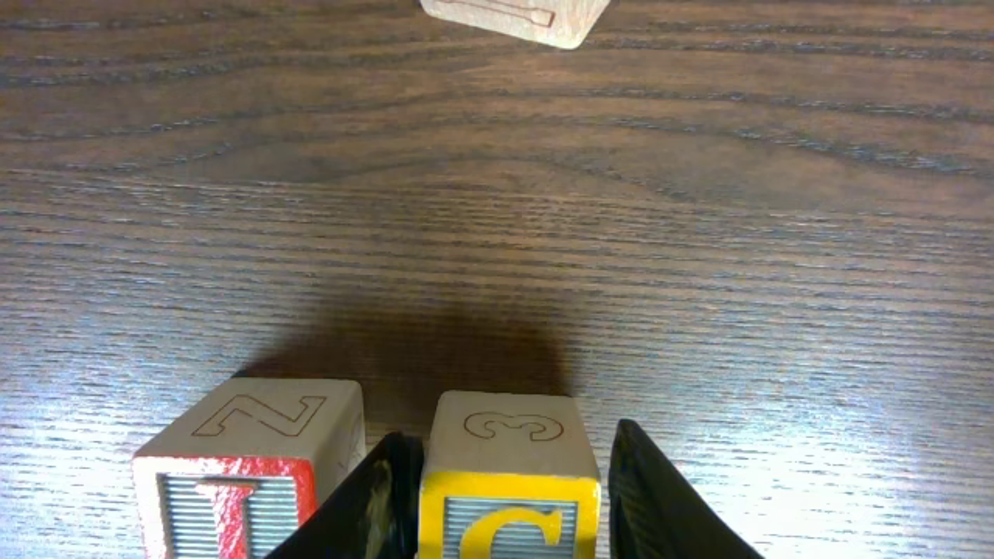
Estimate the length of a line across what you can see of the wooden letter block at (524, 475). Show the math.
Actual span ≈ 2.7 cm
Edges: (423, 475), (598, 475)
Span in pixels = 598 - 423 = 175 px
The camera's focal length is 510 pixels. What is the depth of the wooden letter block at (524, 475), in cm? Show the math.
Distance = focal length × actual span / span in pixels = 510 × 2.7 / 175 = 7.9 cm
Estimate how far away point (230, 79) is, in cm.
9.8
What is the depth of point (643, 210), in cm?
10.2
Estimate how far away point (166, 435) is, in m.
0.085
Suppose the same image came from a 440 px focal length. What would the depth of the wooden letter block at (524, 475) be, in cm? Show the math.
Distance = focal length × actual span / span in pixels = 440 × 2.7 / 175 = 6.8 cm
